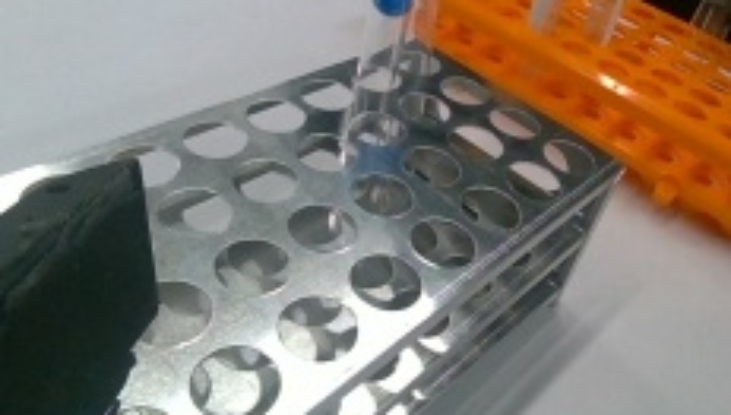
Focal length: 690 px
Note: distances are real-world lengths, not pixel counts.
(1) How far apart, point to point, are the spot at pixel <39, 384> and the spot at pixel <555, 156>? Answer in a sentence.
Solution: My estimate is 19.4 cm.
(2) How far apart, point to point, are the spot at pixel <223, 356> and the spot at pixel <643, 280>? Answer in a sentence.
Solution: My estimate is 21.4 cm.
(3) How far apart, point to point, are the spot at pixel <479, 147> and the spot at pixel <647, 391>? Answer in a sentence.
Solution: My estimate is 11.6 cm.
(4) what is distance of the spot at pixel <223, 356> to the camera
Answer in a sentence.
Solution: Its depth is about 15.5 cm.
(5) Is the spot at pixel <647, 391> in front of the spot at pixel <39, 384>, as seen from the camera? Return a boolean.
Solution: false
